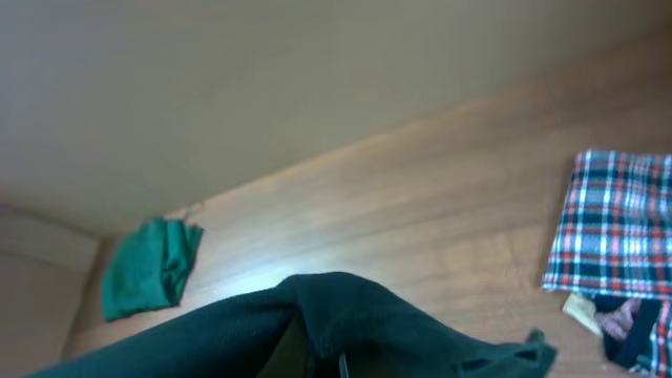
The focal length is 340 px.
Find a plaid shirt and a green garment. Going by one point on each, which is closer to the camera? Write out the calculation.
Plaid shirt: pixel (610, 258), depth ≈ 42.3 cm
Green garment: pixel (152, 263), depth ≈ 82.7 cm
Depths: 42.3 < 82.7
Closer to the camera: plaid shirt
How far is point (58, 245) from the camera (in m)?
0.944
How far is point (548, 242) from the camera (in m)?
0.494
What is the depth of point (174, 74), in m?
0.561
